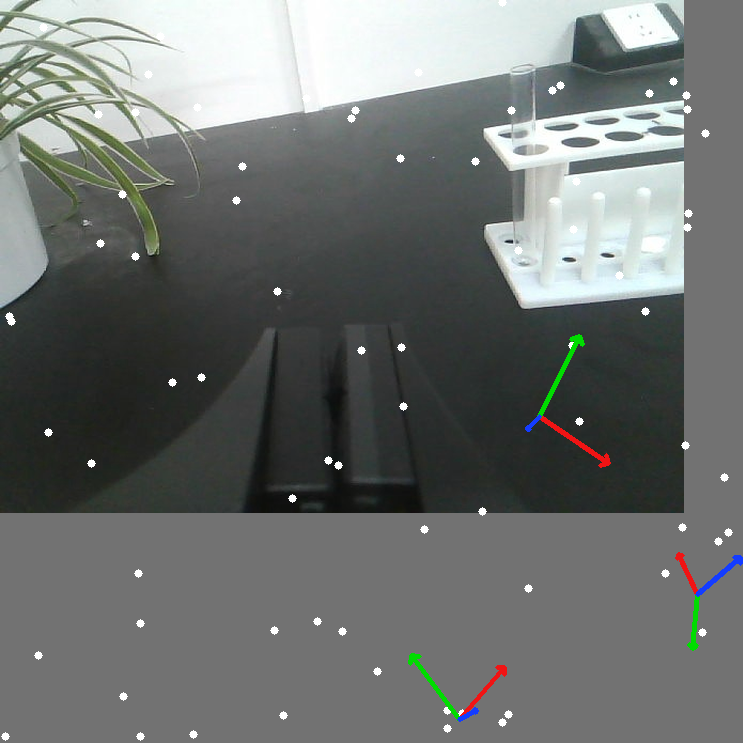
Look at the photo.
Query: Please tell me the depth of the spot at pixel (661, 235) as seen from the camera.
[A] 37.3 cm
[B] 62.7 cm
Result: A
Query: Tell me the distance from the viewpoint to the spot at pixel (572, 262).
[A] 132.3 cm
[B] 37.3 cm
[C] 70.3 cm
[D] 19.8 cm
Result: B
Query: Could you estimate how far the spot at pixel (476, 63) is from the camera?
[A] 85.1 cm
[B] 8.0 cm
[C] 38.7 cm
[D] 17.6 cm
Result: A
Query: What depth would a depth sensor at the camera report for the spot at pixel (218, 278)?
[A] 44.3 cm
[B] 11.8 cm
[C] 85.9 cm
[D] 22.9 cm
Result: A
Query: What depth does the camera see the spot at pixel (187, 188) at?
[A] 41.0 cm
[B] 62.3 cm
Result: B
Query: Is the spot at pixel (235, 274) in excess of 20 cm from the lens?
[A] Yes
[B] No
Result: A
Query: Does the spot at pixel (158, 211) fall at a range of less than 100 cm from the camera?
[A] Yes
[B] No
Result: A
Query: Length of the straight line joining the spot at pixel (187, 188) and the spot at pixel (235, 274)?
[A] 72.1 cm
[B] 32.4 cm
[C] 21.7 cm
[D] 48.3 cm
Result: C
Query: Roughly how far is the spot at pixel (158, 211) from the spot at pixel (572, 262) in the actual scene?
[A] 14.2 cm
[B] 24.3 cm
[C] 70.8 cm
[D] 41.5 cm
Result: D
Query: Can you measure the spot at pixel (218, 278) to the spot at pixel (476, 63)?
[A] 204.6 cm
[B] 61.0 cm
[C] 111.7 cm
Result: B
